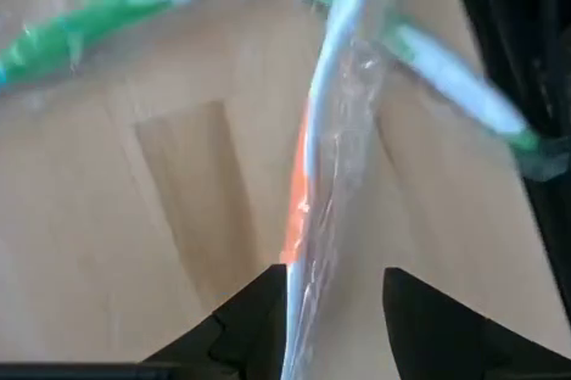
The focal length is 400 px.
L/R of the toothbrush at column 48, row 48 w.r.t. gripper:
left
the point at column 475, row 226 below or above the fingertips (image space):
above
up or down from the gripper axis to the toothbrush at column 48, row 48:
up
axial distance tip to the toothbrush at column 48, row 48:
1.7in
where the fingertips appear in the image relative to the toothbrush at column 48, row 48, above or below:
below
